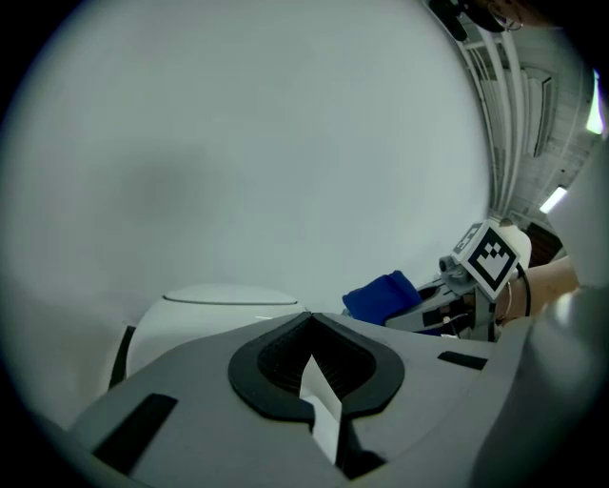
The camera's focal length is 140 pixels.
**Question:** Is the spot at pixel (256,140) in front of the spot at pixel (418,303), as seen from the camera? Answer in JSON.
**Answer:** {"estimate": false}

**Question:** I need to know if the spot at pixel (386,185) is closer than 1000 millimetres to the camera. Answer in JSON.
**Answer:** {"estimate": true}

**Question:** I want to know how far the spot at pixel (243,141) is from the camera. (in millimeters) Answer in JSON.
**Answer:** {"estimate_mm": 325}

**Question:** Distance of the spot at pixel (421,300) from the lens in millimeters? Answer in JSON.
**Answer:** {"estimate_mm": 174}

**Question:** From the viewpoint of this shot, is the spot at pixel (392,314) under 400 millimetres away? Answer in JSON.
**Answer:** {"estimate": true}

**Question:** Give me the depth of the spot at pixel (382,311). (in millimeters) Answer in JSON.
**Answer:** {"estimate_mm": 184}

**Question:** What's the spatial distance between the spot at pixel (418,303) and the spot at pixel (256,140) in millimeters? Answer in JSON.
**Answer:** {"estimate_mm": 508}

